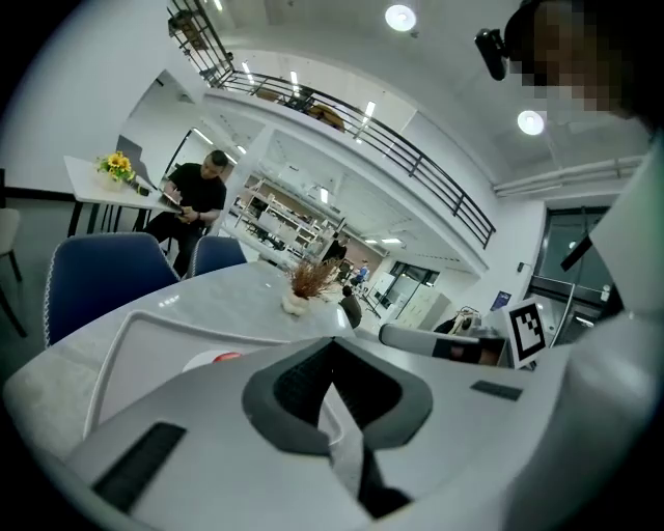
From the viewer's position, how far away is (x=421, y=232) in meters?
3.492

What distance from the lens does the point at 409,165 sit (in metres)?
2.605

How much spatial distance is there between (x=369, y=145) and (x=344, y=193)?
1.594 m

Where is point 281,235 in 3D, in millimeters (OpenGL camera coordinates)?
(-821, 459, -2533)

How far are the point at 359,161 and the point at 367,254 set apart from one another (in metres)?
4.084

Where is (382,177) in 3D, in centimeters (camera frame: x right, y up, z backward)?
(86.6, 144.4, -238.6)

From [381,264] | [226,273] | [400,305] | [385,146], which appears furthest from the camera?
[381,264]

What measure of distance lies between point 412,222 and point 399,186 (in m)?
1.296

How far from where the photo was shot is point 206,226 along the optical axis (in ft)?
4.057

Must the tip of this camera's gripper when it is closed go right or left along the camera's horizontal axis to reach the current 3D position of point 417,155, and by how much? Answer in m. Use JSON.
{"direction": "right", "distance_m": 1.753}

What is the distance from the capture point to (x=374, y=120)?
236.1cm

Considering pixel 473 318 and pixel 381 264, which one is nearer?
pixel 473 318

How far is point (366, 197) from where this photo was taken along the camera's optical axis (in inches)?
143.14

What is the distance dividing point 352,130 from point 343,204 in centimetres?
239.1

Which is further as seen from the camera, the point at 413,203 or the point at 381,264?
the point at 381,264

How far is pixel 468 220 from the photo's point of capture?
2.767 meters

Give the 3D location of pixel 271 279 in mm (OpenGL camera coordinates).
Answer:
(-313, -85, -792)

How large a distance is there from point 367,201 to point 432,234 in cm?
178.7

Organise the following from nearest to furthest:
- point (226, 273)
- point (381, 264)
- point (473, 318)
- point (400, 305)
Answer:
point (226, 273)
point (473, 318)
point (400, 305)
point (381, 264)

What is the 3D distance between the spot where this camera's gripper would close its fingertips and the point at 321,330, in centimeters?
55.3

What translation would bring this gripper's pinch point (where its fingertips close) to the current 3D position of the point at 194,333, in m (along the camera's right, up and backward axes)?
(-0.282, -0.088, -0.131)

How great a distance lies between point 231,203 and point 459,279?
5276 millimetres

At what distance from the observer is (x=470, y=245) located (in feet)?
8.439

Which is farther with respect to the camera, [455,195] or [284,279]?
[455,195]

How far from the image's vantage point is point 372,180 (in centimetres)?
239.1

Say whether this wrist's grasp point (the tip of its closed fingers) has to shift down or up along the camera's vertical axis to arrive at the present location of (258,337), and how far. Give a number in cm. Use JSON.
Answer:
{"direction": "down", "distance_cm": 14.8}

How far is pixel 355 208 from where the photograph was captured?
4714 millimetres
